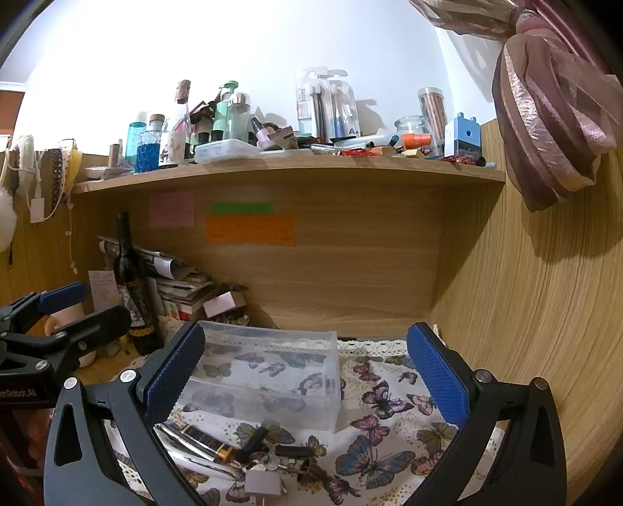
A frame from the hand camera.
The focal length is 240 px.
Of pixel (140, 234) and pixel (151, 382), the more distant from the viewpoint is pixel (140, 234).
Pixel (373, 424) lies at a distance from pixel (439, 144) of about 46.7 cm.
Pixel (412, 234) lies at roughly 47.2 cm from the camera.
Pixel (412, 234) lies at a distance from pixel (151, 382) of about 50.5 cm.
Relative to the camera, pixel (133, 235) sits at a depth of 54.8 cm.
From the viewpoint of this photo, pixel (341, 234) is 49.3 cm away.
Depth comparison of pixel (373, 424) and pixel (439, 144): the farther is pixel (439, 144).
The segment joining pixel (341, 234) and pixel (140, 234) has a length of 52.9 cm.
